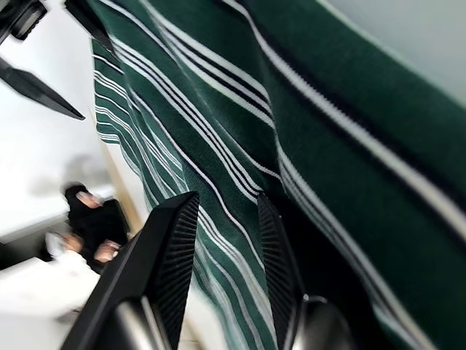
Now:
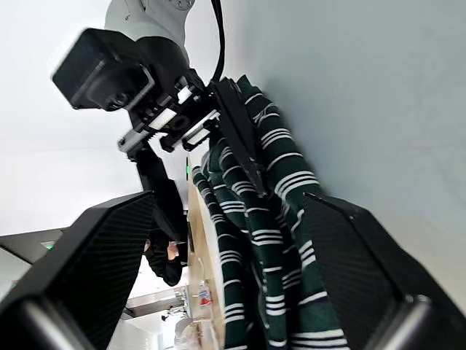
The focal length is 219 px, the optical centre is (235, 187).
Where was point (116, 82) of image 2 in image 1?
moved
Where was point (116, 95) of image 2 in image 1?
moved
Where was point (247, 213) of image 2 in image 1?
moved
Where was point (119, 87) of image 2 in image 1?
moved
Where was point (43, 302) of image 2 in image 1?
on the gripper
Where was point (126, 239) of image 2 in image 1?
on the gripper
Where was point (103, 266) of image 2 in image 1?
on the gripper
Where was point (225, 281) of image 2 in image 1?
moved
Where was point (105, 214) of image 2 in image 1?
on the gripper
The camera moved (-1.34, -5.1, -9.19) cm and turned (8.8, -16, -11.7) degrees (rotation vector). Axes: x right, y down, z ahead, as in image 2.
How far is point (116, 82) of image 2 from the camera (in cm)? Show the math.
Same point in image 1: it moved, so can't triangulate
Estimated depth: about 12.2 cm
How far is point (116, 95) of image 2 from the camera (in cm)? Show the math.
Same point in image 1: it moved, so can't triangulate
Estimated depth: about 12.8 cm
